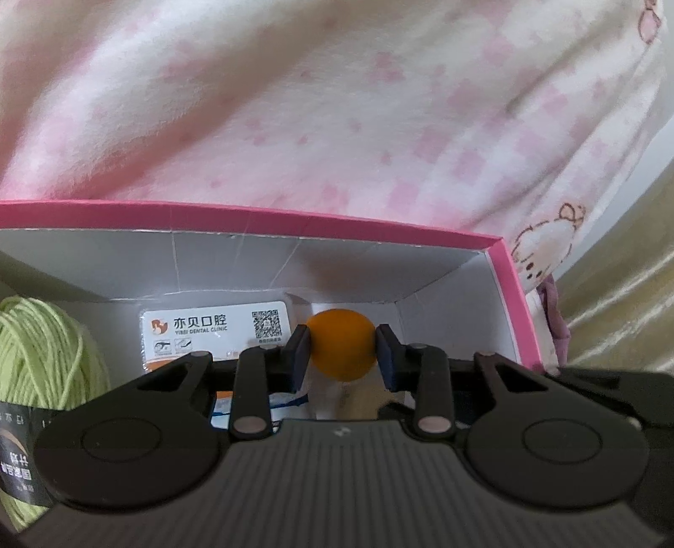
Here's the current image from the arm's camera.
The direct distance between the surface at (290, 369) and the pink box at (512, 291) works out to ten centimetres.
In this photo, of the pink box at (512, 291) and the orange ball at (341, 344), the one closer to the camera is the pink box.
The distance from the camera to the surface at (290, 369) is ten centimetres.
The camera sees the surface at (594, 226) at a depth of fifty-eight centimetres.
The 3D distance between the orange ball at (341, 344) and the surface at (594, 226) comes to seventy-seven centimetres.
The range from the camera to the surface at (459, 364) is ten centimetres.
